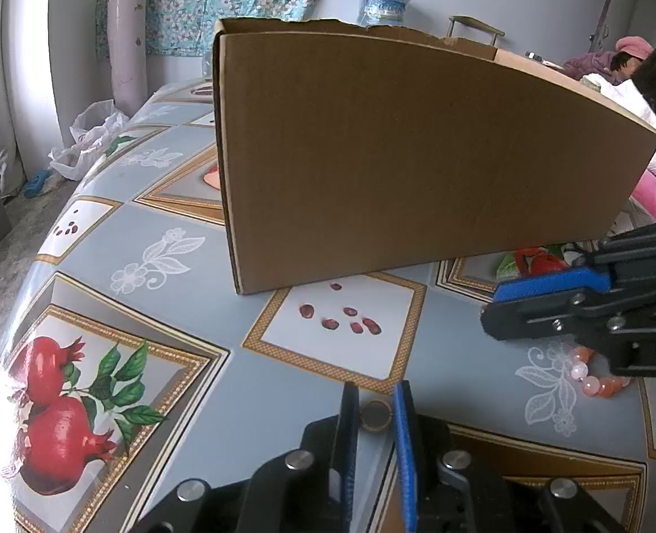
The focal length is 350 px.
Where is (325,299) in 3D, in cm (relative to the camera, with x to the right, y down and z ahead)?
(-0.1, 1.5, 15.5)

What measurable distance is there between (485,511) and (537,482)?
0.069m

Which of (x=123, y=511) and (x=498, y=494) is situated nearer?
(x=498, y=494)

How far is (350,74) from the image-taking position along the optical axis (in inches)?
3.80

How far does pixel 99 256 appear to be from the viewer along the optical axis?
16.8cm

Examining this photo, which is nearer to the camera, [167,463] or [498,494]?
[498,494]

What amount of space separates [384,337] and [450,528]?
90 mm

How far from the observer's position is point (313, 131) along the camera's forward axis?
109 millimetres

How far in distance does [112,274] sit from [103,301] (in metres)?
0.018

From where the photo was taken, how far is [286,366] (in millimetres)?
129

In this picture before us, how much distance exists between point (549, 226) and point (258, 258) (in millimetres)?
173

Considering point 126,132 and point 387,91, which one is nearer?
point 387,91

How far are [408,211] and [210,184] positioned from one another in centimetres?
14.2

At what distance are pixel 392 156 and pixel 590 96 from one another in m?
0.236

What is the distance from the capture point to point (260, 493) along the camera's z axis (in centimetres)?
6.1

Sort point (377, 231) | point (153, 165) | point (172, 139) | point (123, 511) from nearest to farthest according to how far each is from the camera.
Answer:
1. point (123, 511)
2. point (377, 231)
3. point (153, 165)
4. point (172, 139)

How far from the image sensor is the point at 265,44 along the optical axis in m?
0.084

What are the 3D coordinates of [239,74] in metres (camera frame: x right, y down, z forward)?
(-0.027, -0.056, 0.089)

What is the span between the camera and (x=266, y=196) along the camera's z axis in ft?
0.399

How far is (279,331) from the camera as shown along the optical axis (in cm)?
14.1

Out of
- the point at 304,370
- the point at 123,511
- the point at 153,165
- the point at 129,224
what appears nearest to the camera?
the point at 123,511

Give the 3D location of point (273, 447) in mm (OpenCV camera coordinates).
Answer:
(-20, 59, 105)

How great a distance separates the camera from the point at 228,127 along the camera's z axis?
0.100 metres
